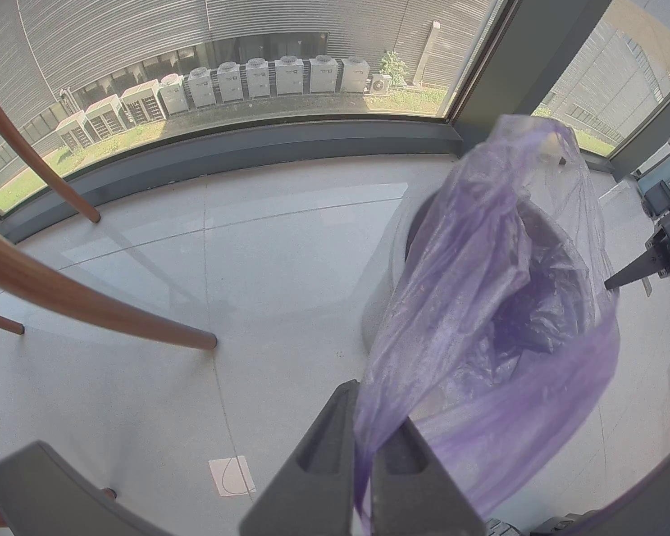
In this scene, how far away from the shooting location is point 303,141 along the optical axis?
17.31 inches

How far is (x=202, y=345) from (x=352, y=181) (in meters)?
0.403

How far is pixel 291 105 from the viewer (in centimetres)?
44.4

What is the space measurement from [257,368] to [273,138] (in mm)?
423

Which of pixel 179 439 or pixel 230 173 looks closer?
pixel 179 439

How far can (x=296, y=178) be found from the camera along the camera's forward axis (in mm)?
461

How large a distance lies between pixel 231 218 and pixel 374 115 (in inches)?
15.74

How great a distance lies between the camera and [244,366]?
0.323 meters

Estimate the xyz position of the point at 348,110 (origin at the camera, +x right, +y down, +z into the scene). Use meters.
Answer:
(0.025, -0.365, 0.479)

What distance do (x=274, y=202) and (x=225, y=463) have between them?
445 mm

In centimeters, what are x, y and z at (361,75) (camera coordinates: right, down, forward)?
(4.9, -41.3, 41.0)

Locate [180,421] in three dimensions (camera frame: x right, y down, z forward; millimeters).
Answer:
(-236, 230, 280)

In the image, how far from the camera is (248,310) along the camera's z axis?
35.4 cm

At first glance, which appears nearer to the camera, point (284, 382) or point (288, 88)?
point (284, 382)

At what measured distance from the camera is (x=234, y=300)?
35.8cm

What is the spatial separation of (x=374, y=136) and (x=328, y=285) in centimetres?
34.3

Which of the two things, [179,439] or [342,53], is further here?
[342,53]

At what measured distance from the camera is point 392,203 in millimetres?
463

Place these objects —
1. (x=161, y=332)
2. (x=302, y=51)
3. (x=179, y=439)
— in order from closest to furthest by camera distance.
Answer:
(x=161, y=332) → (x=179, y=439) → (x=302, y=51)

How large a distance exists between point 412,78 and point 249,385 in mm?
684

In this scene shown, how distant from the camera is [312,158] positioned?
1.577 feet

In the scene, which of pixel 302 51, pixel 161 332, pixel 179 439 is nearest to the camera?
pixel 161 332

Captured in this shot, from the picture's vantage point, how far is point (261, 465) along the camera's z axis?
0.271 meters
